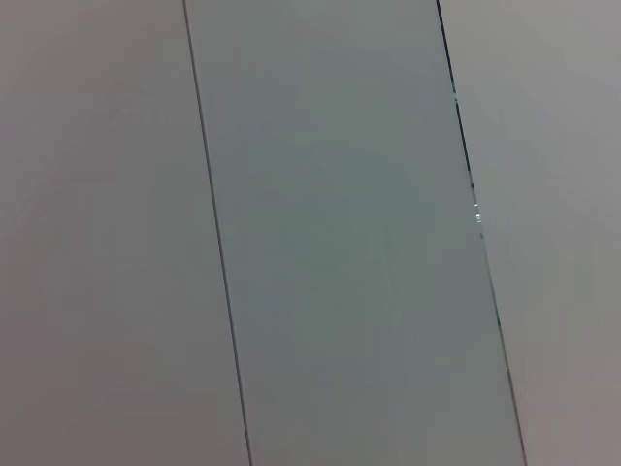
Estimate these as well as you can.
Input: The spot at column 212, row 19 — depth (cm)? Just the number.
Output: 43.9
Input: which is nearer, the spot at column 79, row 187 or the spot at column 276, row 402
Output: spot at column 79, row 187
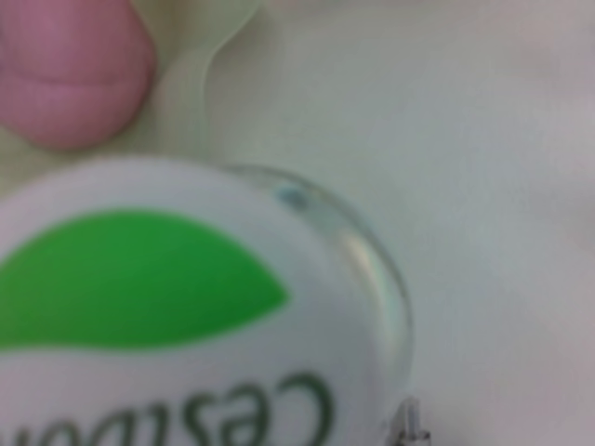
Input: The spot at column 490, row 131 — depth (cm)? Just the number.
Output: 21.7
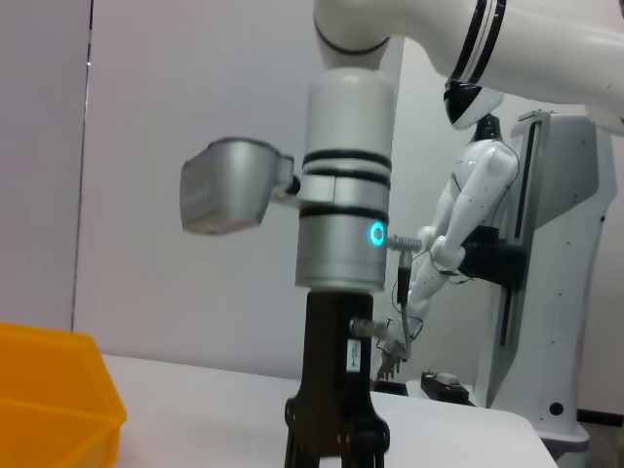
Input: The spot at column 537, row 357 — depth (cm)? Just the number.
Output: 188.4
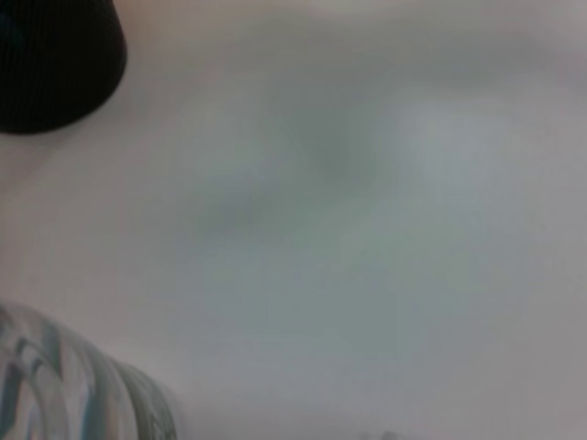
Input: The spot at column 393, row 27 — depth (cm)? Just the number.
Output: 26.5
